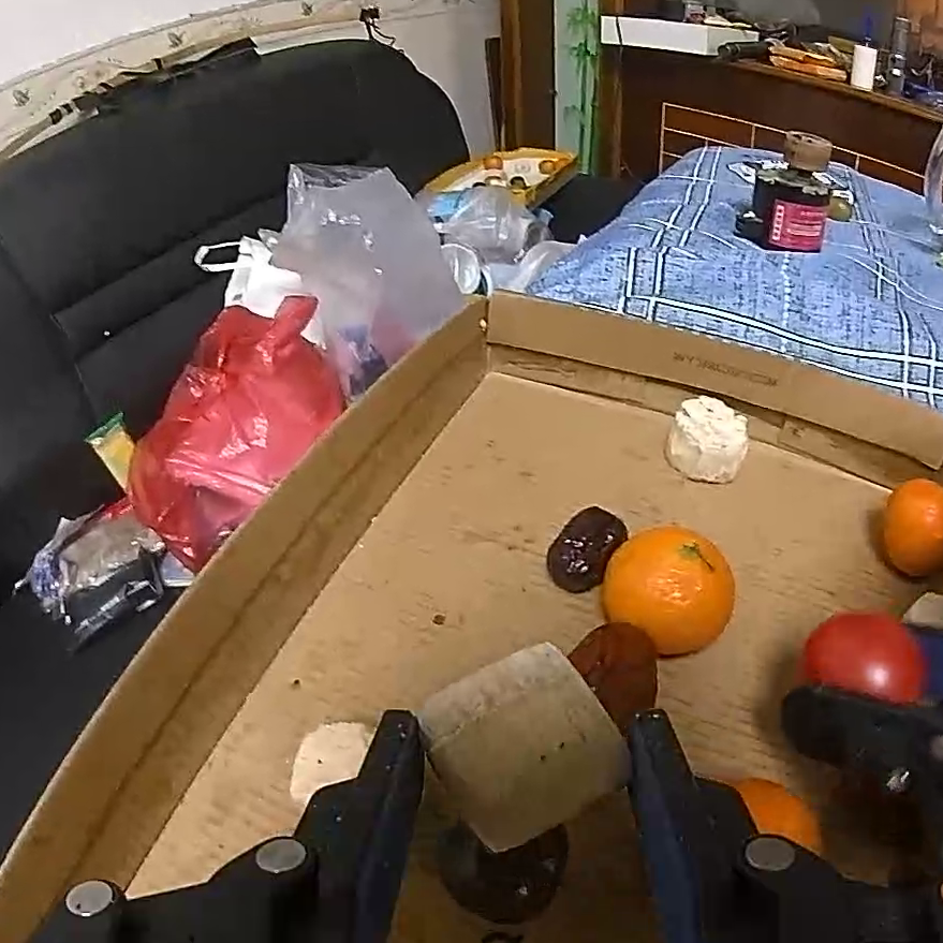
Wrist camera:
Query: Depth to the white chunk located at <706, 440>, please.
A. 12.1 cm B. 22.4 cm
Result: B.
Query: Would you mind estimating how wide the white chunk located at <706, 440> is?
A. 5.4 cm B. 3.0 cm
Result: B.
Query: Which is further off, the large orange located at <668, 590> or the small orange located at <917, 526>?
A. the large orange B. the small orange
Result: B.
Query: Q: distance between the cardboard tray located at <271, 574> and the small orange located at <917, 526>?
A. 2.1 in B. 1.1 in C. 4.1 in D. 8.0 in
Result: D.
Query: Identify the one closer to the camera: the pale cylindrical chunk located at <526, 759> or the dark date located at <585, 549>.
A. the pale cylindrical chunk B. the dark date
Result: A.
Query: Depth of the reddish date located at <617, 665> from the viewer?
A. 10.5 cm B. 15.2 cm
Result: B.
